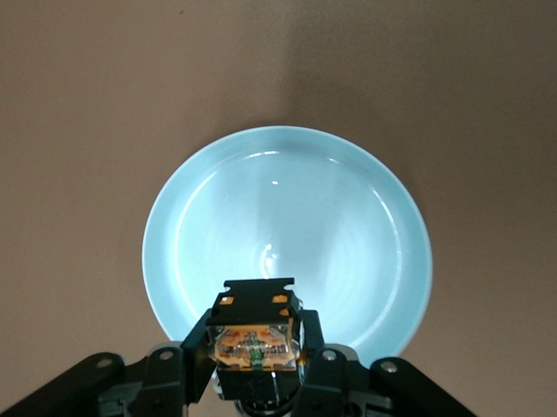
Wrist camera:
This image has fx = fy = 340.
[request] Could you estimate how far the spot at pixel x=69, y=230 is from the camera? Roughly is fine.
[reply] 24 cm, roughly.
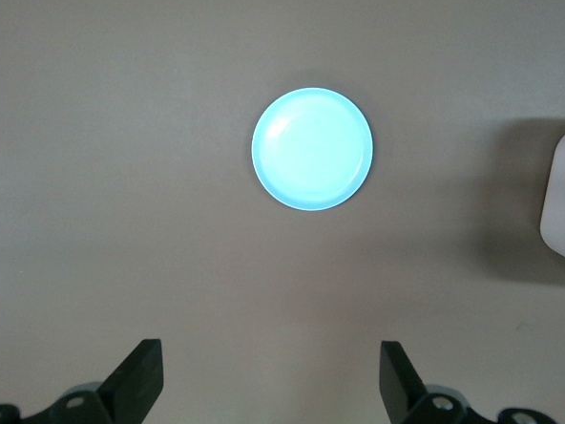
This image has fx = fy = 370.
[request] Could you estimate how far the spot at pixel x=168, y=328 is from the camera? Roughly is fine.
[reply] 67 cm, roughly.
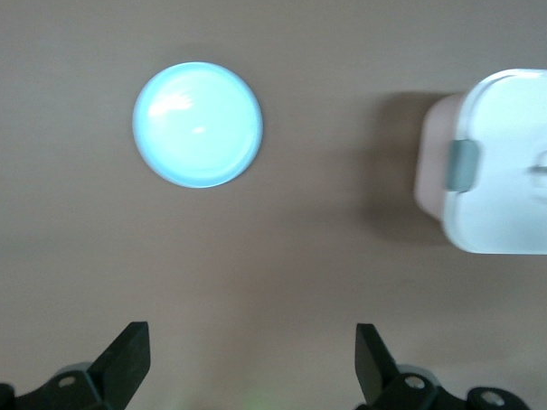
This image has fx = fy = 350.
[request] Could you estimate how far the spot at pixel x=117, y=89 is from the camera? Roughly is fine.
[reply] 52 cm, roughly.
